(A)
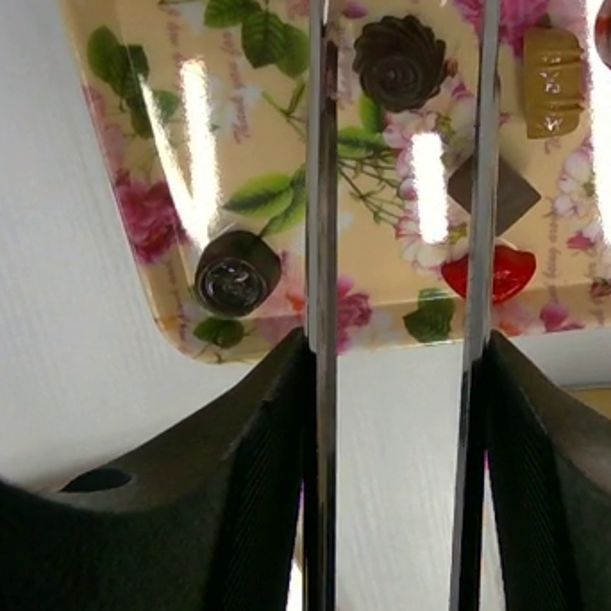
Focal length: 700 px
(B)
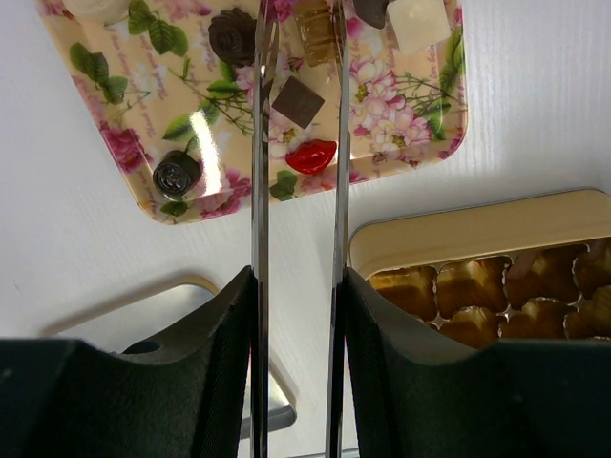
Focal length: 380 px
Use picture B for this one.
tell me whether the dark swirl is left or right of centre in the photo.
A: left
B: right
A
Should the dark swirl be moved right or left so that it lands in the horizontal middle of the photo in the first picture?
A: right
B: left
B
